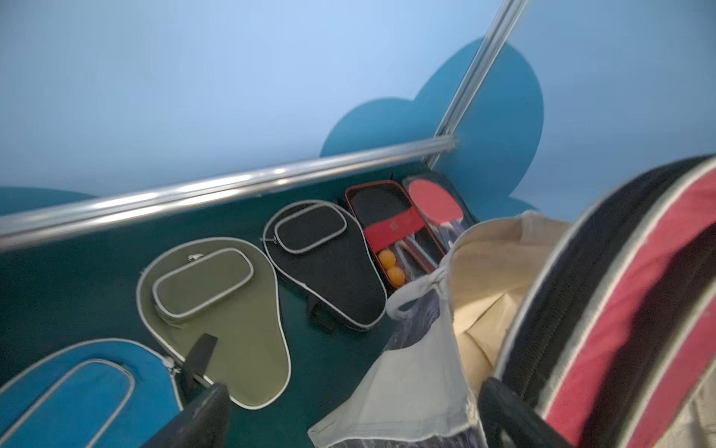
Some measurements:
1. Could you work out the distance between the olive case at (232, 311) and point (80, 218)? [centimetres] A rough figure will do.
~26 cm
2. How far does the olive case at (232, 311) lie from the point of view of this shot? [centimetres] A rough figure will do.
~39 cm
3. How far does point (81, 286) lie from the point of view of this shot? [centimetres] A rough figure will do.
~36 cm
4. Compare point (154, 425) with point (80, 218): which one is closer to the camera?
Point (154, 425)
